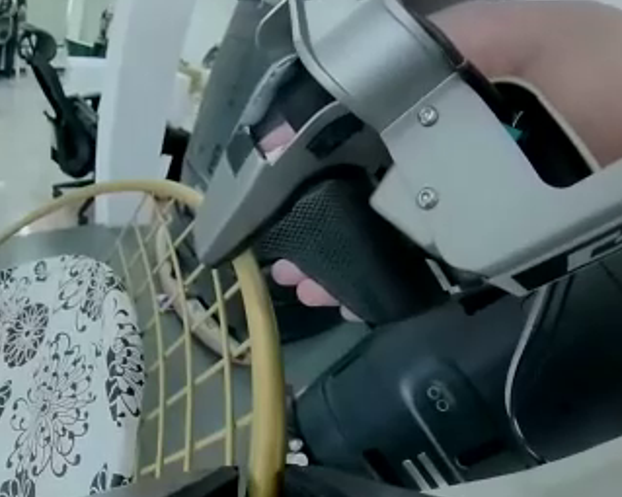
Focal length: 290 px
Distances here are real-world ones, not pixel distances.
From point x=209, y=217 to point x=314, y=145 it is 0.063 m.
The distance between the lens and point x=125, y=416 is 0.170 m.
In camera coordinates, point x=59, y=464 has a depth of 0.142 m.
